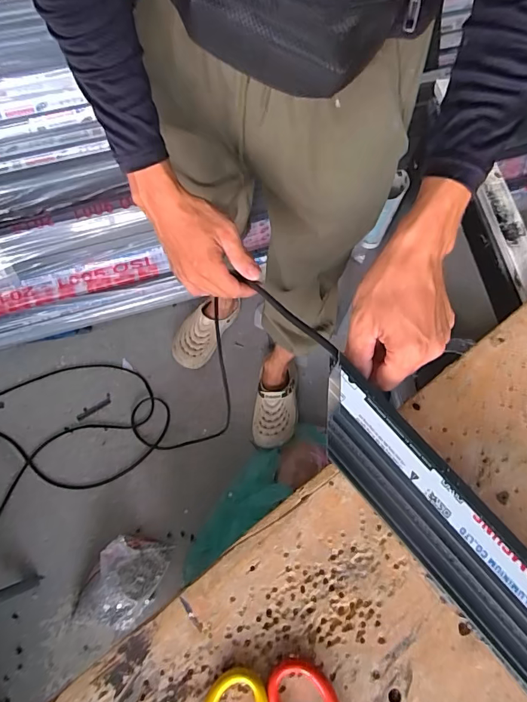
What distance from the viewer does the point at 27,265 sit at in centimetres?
102.1

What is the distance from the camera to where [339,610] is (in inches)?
13.10

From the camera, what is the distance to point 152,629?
0.329 metres

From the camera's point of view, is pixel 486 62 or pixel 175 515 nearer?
pixel 486 62

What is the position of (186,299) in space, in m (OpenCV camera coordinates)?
(-0.239, -0.160, 1.288)

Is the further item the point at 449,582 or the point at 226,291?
the point at 226,291

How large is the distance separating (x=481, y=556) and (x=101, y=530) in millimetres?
995

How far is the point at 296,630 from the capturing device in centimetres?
32.8

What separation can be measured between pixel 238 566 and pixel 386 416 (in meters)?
0.173

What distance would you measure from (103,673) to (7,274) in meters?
0.958

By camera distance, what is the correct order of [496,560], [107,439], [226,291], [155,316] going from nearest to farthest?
[496,560] < [226,291] < [107,439] < [155,316]

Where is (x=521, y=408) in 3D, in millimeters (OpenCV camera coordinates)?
(241, 54, 390)

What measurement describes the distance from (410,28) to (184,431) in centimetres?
99.6

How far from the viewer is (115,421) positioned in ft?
3.805

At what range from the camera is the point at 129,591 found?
0.971m

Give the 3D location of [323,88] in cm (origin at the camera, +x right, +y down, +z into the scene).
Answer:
(6.2, -26.9, 42.7)

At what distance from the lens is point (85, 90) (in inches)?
16.19

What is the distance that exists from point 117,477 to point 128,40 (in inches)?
38.80

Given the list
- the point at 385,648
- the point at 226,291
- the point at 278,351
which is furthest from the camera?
the point at 278,351

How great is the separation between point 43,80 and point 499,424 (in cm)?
115.4

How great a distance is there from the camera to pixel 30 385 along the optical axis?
1173 millimetres

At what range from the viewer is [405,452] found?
31.8 cm

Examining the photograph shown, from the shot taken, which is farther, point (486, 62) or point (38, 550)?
point (38, 550)
